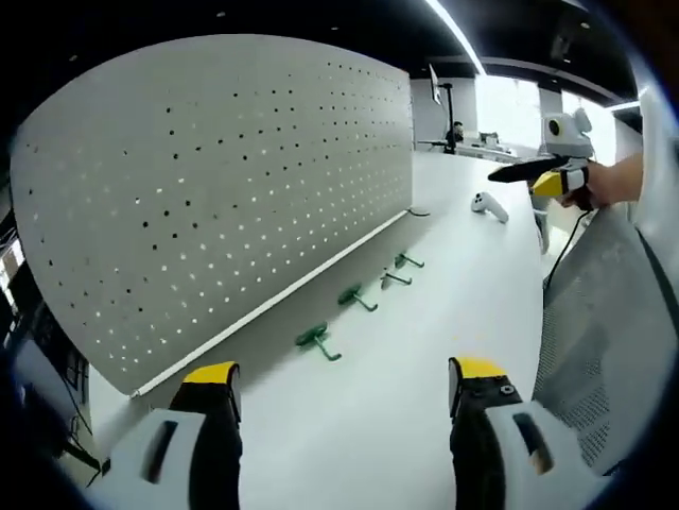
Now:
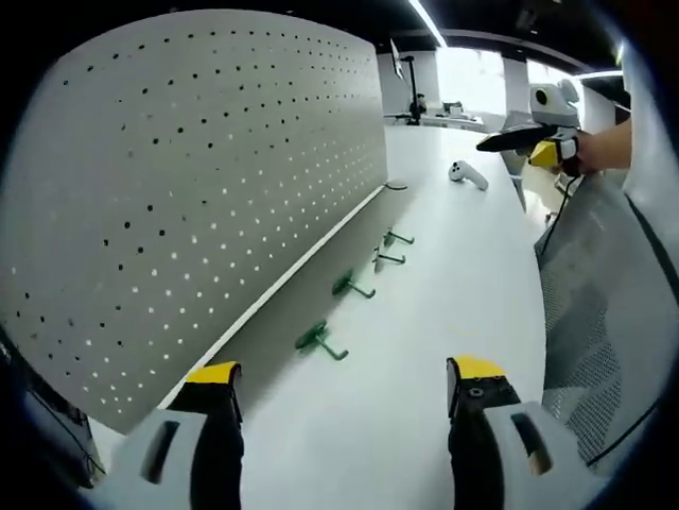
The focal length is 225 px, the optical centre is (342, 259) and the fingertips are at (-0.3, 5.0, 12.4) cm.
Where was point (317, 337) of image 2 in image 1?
[316, 338]
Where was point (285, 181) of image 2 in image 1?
[309, 196]
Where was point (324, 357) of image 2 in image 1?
[319, 357]
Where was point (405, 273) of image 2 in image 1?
[411, 293]
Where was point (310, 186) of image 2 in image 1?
[332, 204]
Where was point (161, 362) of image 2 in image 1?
[173, 335]
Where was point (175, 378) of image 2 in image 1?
[184, 351]
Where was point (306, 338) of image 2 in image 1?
[305, 337]
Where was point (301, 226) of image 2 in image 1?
[320, 240]
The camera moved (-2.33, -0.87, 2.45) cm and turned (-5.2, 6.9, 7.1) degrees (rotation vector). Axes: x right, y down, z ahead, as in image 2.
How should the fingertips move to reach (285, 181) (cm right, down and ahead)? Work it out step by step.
Match in image 1: (309, 196)
Lens distortion: too large to triangulate
Depth ≈ 26.8 cm
Right of the camera ≈ -7.2 cm
Down from the camera ≈ -10.0 cm
Offset = (right, down, depth) - fingertips = (-7.2, -10.0, 26.8) - (-0.3, 5.0, 12.4) = (-6.9, -15.0, 14.4) cm
Between the fingers? no
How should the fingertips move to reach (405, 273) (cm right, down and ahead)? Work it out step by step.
Match in image 1: (411, 293)
Lens distortion: small
With the camera's turn undone = (411, 293) rotated by (5.2, -6.9, -7.1) degrees = (384, 265)
Parallax in x = 384 - 405 = -21 px
Pixels from centre = 384 - 342 = 42 px
Depth = (focal length * move right - pixels from centre * move ahead) / parallax = (225 * (-2.33) - 42 * 2.45) / (-21) = (-524.25 - 102.9) / (-21) = -627.15 / (-21) = 29.9 cm
Right of the camera ≈ 8.6 cm
Down from the camera ≈ 1.9 cm
Offset = (right, down, depth) - fingertips = (8.6, 1.9, 29.9) - (-0.3, 5.0, 12.4) = (8.9, -3.1, 17.5) cm
Between the fingers? no
